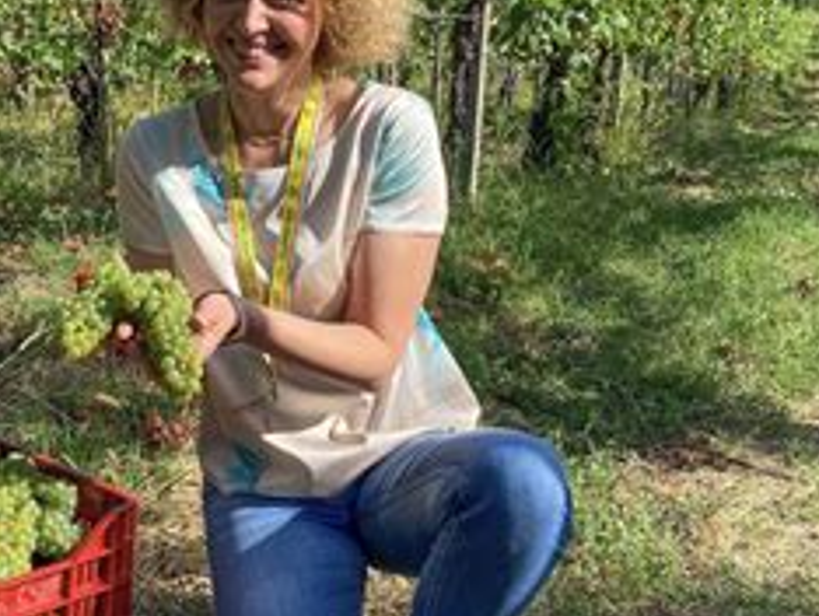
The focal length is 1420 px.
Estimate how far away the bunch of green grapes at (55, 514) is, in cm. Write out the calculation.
Endpoints: (55, 477), (54, 561)
True size ≈ 14.5 cm
Size in the image = sqrt((55 - 54)^2 + (561 - 477)^2) = 84 px
Distance from the camera = focal length * true size / size in the image = 1420 * 14.5 / 84 = 245.1 cm
